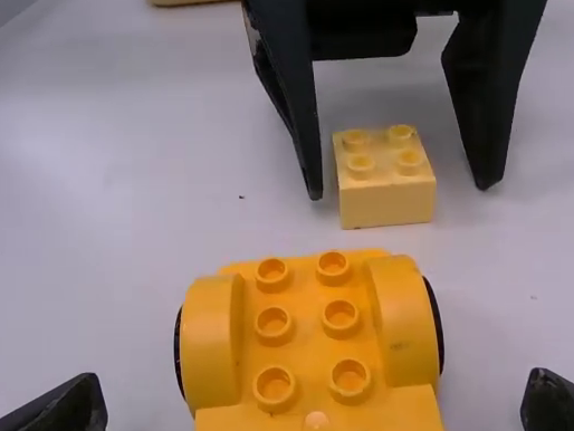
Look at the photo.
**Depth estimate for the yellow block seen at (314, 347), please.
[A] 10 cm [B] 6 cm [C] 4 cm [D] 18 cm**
[A] 10 cm

